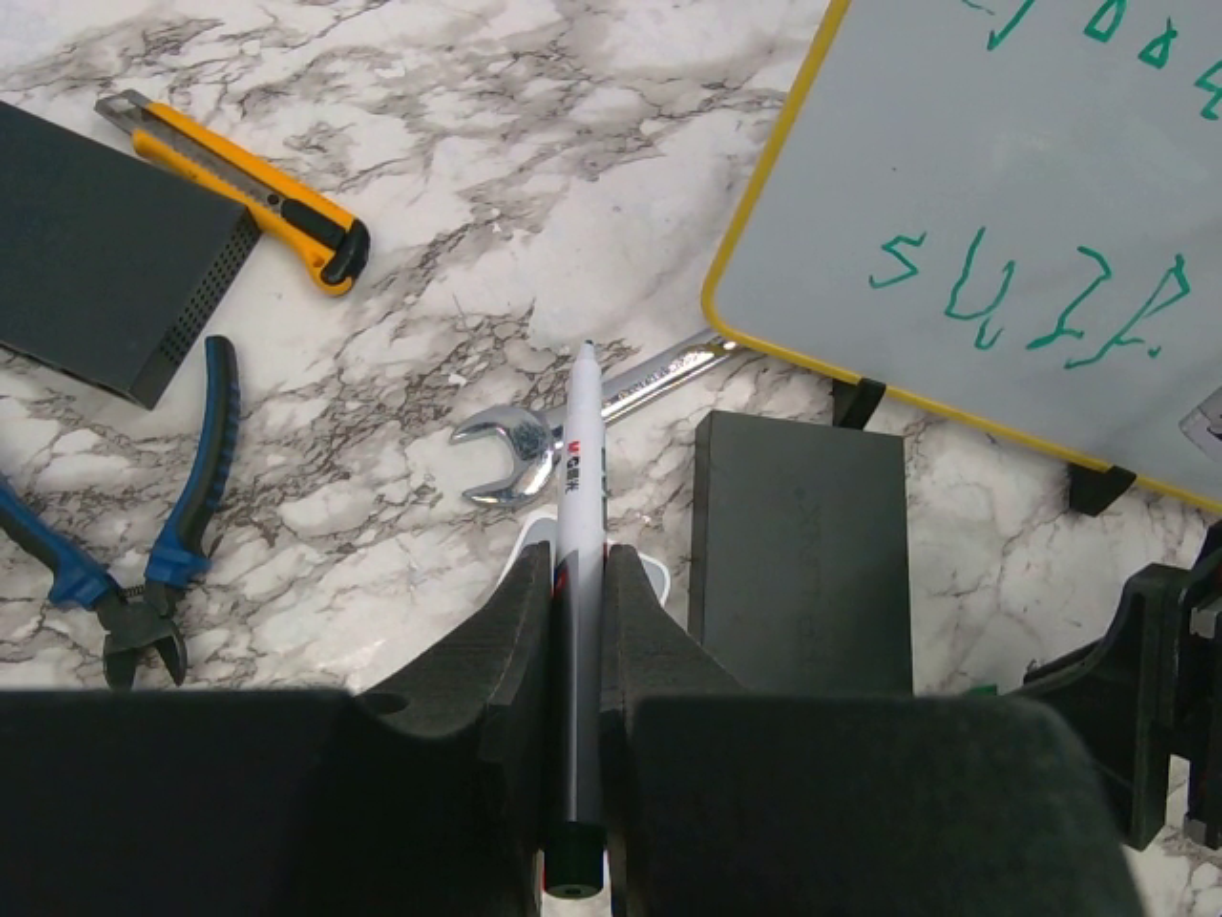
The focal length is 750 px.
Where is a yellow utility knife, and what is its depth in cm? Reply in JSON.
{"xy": [249, 180], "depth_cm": 35.2}
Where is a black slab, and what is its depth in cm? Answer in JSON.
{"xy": [793, 547], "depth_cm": 34.1}
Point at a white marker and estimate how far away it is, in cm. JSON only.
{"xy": [577, 478], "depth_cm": 16.1}
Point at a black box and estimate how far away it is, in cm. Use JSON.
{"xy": [96, 249], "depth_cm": 31.9}
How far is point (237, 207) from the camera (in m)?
0.337
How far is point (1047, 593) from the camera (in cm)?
38.8
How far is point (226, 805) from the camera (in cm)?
3.2
